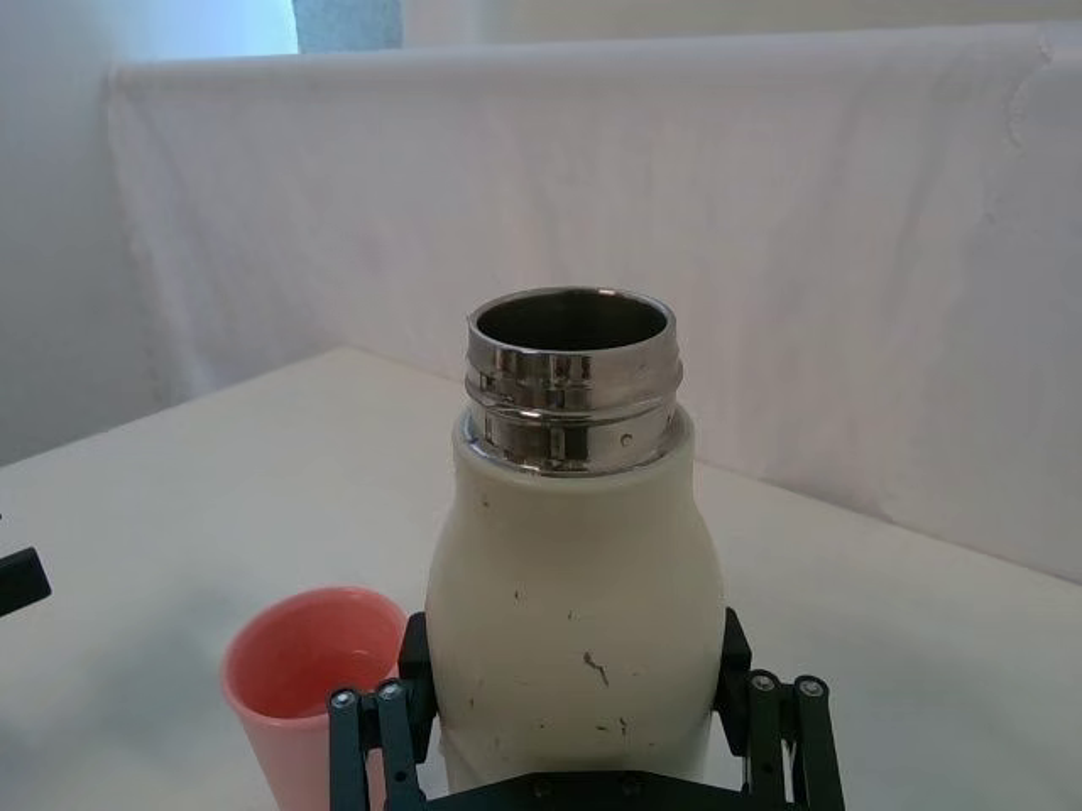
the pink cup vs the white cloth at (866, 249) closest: The pink cup.
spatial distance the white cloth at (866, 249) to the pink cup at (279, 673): 15.0 inches.
